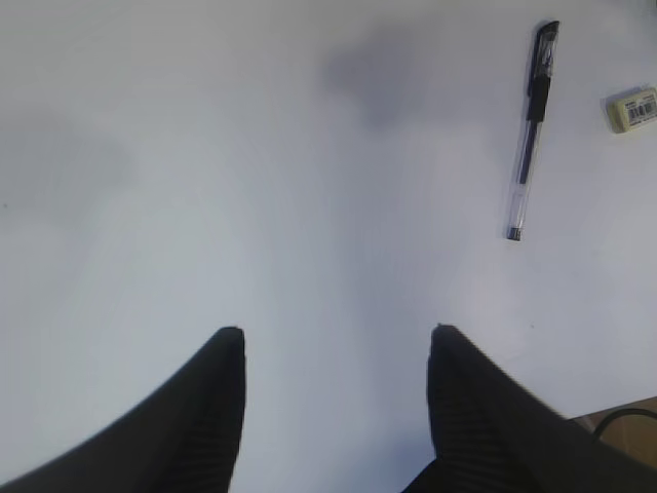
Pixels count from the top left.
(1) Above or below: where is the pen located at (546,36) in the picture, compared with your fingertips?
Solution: above
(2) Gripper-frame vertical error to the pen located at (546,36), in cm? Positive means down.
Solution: -7.1
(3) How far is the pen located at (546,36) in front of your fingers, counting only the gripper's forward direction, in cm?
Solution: 27.0
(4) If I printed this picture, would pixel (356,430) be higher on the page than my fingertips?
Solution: no
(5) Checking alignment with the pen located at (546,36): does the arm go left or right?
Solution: right
